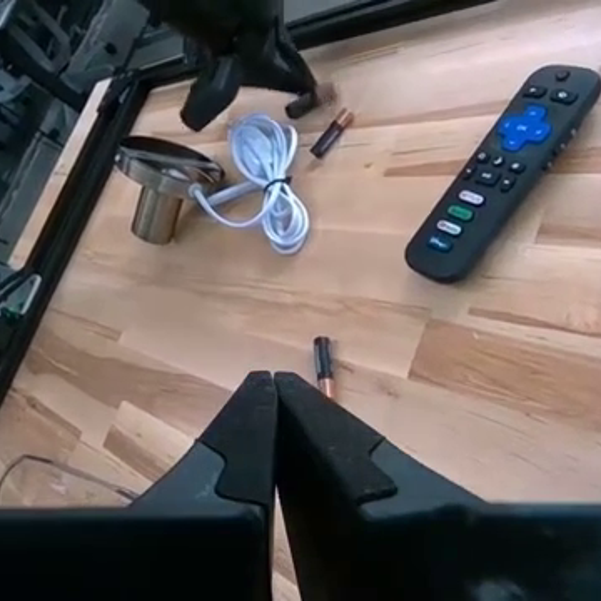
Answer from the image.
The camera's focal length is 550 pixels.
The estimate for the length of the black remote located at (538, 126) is 14.2 centimeters.
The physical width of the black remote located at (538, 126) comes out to 3.9 centimeters.
